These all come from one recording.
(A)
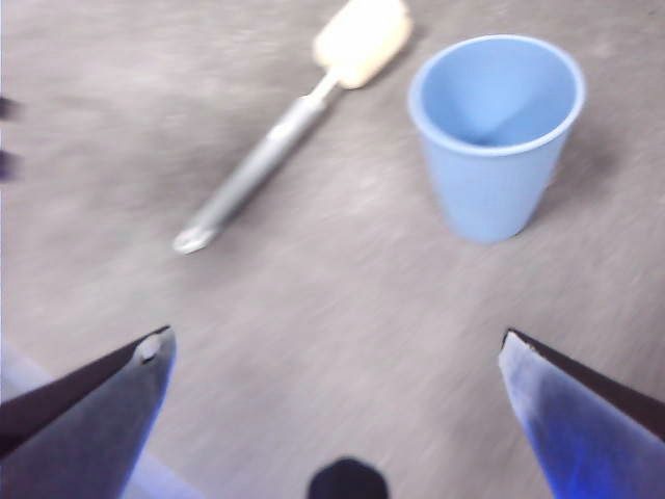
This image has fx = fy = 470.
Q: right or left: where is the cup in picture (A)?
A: Right.
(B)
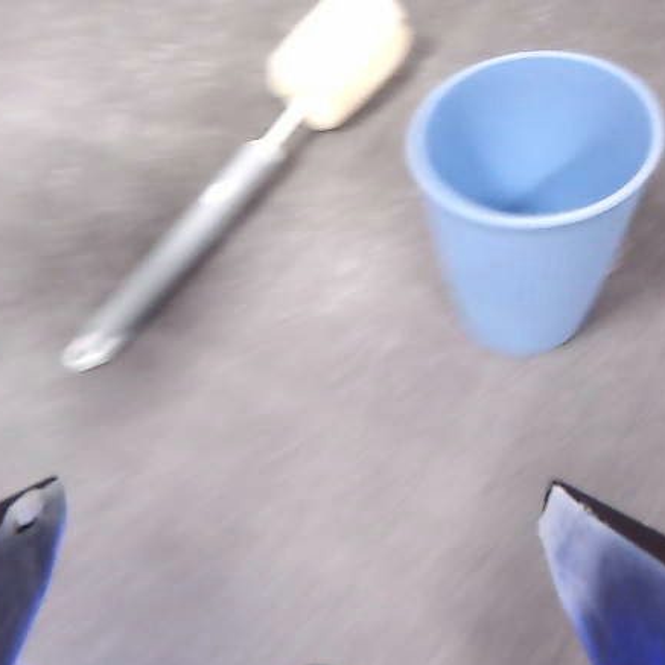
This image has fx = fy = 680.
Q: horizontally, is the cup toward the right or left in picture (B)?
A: Right.
